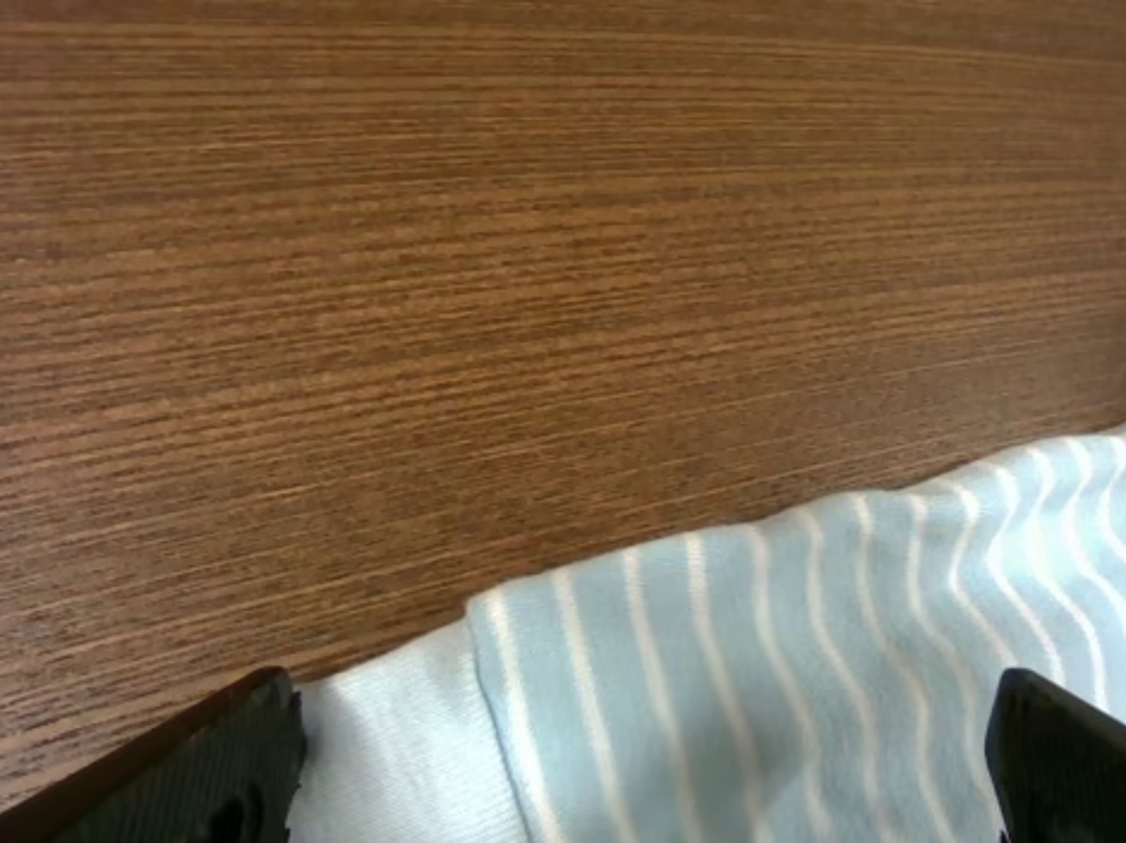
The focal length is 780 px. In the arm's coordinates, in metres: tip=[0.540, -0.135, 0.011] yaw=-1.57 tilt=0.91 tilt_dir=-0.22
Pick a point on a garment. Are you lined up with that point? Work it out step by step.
Garment: pixel (722, 683)
Spot straight below the gripper: (603, 720)
Gap right in the picture ~ 0.019 m
Gap up in the picture ~ 0.006 m
Picture right, in the arm's axes = (cos(yaw), sin(yaw)) = (cos(-1.57), sin(-1.57)) = (0.001, -1.000)
Picture up, in the arm's axes = (-sin(yaw), cos(yaw)) = (1.000, 0.001)
Move = gap right * picture right + gap up * picture up = 0.019 * (0.001, -1.000) + 0.006 * (1.000, 0.001) = (0.006, -0.019) m
Goal = tip + move = (0.540, -0.135) + (0.006, -0.019) = (0.546, -0.154) m
Distance to move = sqrt(0.006**2 + (-0.019)**2) = 0.01992 m
Lined up (within 0.02 m)? 0.01992 < 0.02, so yes
